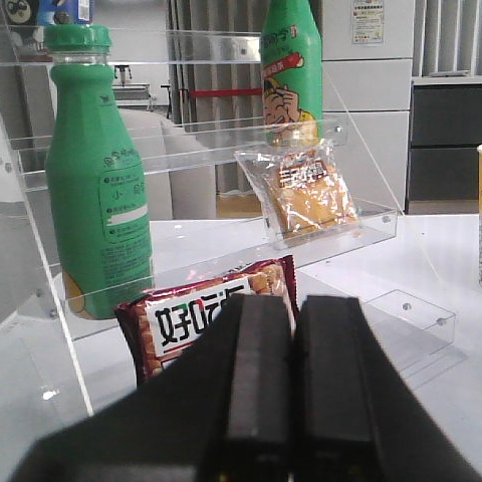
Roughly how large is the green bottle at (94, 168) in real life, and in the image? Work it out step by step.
Actual size ≈ 19.2 cm
Edges: (73, 24), (114, 307)
Size in the image = √((114 − 73)² + (307 − 24)²) = 286 px
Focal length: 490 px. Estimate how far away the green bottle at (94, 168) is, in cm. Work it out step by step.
Distance = focal length × actual size ÷ size in the image = 490 × 19.2 ÷ 286 = 32.9 cm
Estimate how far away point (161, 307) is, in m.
0.335
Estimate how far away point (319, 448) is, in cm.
6.8
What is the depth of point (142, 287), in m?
0.363
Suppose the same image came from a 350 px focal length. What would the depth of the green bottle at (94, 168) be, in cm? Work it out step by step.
Distance = focal length × actual size ÷ size in the image = 350 × 19.2 ÷ 286 = 23.5 cm
